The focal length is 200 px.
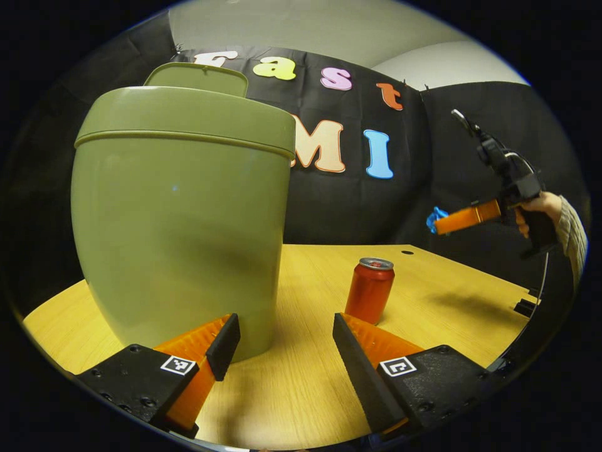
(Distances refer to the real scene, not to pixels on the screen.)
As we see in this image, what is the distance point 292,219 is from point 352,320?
68.1cm

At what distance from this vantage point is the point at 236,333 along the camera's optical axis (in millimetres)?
123

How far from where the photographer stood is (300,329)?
242 millimetres

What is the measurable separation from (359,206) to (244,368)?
0.814m

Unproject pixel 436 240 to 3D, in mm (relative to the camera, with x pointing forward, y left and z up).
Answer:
(804, -666, -78)

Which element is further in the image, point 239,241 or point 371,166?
point 371,166

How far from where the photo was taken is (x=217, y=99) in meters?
0.109

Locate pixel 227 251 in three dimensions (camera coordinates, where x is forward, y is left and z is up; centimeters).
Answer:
(14.0, 5.5, -2.2)

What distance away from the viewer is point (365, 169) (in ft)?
2.771

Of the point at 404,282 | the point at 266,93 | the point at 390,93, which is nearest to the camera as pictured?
the point at 404,282

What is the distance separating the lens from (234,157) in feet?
0.422

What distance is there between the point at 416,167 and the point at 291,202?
722 millimetres

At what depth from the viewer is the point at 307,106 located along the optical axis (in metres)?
0.758

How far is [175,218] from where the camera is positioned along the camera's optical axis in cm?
11.6

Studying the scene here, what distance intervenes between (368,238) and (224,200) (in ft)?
2.747

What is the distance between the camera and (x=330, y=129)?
0.794 m

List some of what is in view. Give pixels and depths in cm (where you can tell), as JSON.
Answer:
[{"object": "olive-green bin", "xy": [180, 220], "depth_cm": 11.8}, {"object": "blue paper", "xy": [433, 219]}, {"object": "red pop can", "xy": [369, 290]}]

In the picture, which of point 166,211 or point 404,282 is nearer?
point 166,211
